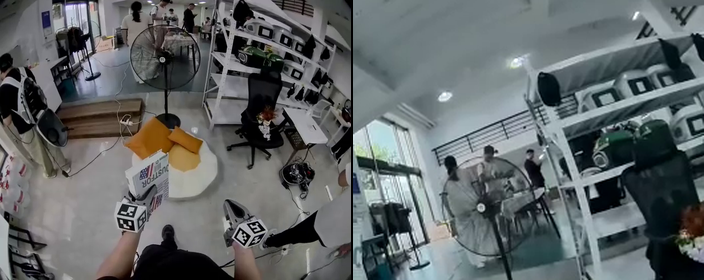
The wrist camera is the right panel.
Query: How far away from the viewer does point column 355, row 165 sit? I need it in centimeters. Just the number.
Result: 303.3
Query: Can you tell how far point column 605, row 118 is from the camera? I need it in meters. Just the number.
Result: 1.910
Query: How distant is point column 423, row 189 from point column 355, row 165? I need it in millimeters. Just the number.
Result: 3157
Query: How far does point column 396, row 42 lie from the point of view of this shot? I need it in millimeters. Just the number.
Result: 1795
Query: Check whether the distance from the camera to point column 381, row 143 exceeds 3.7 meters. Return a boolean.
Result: true
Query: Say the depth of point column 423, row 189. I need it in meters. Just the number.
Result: 5.939
